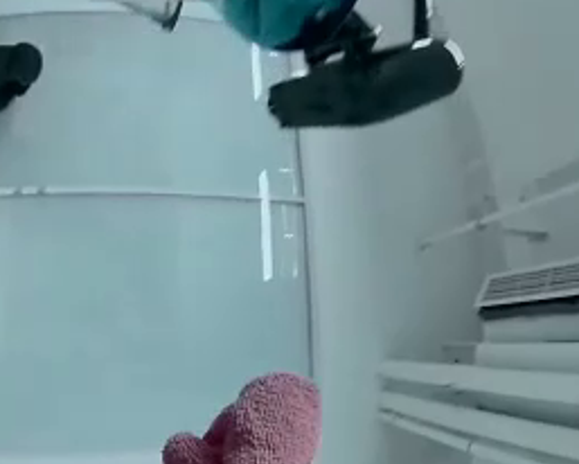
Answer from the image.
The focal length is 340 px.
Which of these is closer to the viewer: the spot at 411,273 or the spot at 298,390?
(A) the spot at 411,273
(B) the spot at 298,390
(B)
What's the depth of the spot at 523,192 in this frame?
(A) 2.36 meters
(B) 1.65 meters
(B)
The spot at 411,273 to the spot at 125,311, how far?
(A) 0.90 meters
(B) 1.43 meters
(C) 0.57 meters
(B)
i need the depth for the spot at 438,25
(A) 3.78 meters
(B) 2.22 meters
(B)
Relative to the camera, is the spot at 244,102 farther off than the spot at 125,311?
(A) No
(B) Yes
(B)
